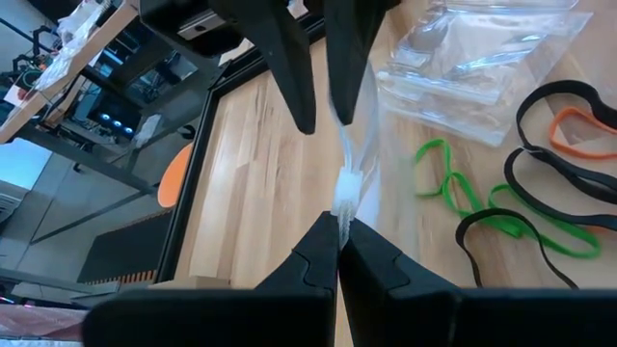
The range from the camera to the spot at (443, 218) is 27.6 centimeters.
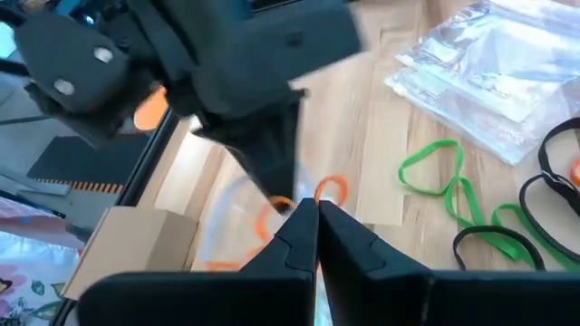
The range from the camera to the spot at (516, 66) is 30.2 centimeters.
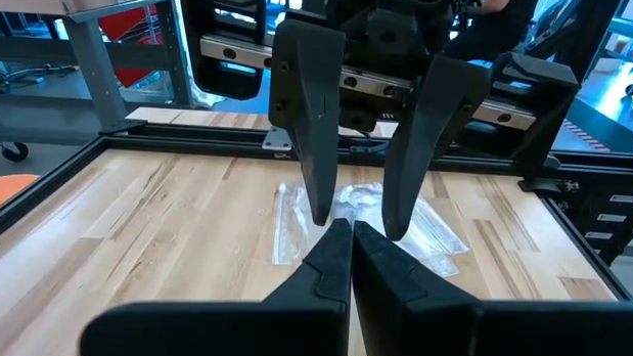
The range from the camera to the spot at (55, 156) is 213.2 centimeters.
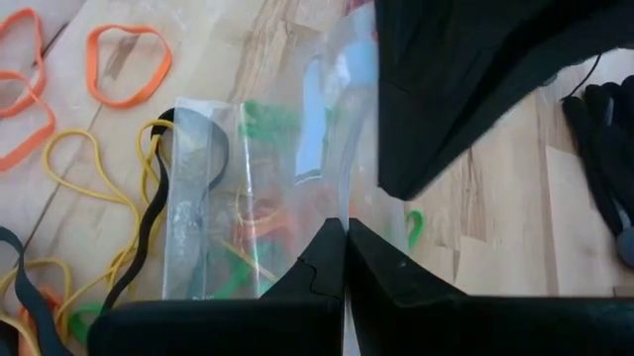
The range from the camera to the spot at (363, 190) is 22.5 centimeters.
